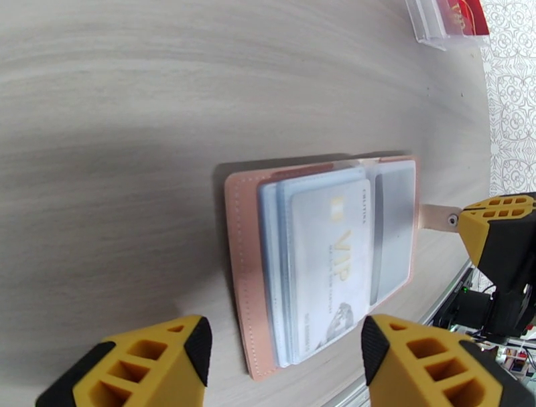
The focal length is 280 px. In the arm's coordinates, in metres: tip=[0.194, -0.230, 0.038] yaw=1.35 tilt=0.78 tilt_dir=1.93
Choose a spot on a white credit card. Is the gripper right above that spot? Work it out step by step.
White credit card: at (327, 268)
Where the gripper would land: (240, 310)
Gap right in the picture ≈ 0.042 m
Gap up in the picture ≈ 0.013 m
Picture right, in the arm's axes = (cos(yaw), sin(yaw)) = (cos(1.35), sin(1.35)) = (0.219, 0.976)
Picture up, in the arm's axes = (-sin(yaw), cos(yaw)) = (-0.976, 0.219)
Move = gap right × picture right + gap up × picture up = 0.042 × (0.219, 0.976) + 0.013 × (-0.976, 0.219) = (-0.003, 0.044) m
Target = tip + move = (0.194, -0.230) + (-0.003, 0.044) = (0.191, -0.186) m
Distance to move = √((-0.003)² + 0.044²) = 0.044 m
Lined up (within 0.02 m)? 0.044 ≥ 0.02, so no
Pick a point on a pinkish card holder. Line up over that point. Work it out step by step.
Pinkish card holder: at (241, 268)
Where the gripper would land: (240, 310)
Gap right in the picture ≈ 0.001 m
Gap up in the picture ≈ 0.020 m
Picture right, in the arm's axes = (cos(yaw), sin(yaw)) = (cos(1.35), sin(1.35)) = (0.219, 0.976)
Picture up, in the arm's axes = (-sin(yaw), cos(yaw)) = (-0.976, 0.219)
Move = gap right × picture right + gap up × picture up = 0.001 × (0.219, 0.976) + 0.020 × (-0.976, 0.219) = (-0.019, 0.005) m
Target = tip + move = (0.194, -0.230) + (-0.019, 0.005) = (0.175, -0.225) m
Distance to move = √((-0.019)² + 0.005²) = 0.01965 m
Already lined up (within 0.02 m)? 0.01965 < 0.02, so yes
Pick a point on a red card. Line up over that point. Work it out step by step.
Red card: at (468, 11)
Where the gripper would land: (240, 310)
Gap right in the picture ≈ 0.225 m
Gap up in the picture ≈ 0.239 m
Picture right, in the arm's axes = (cos(yaw), sin(yaw)) = (cos(1.35), sin(1.35)) = (0.219, 0.976)
Picture up, in the arm's axes = (-sin(yaw), cos(yaw)) = (-0.976, 0.219)
Move = gap right × picture right + gap up × picture up = 0.225 × (0.219, 0.976) + 0.239 × (-0.976, 0.219) = (-0.184, 0.272) m
Target = tip + move = (0.194, -0.230) + (-0.184, 0.272) = (0.010, 0.042) m
Distance to move = √((-0.184)² + 0.272²) = 0.328 m
Already lined up (within 0.02 m)? 0.328 ≥ 0.02, so no
